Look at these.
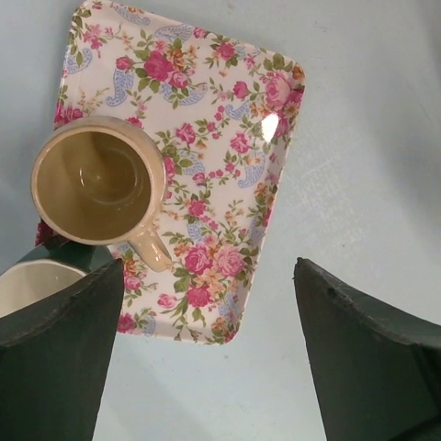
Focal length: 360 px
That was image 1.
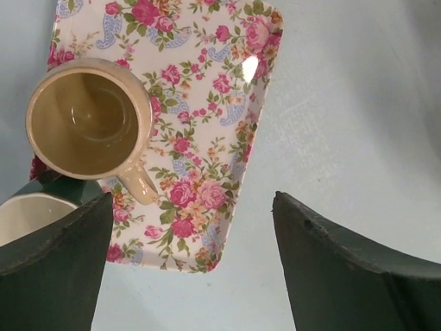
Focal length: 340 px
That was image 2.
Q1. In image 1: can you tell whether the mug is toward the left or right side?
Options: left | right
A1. left

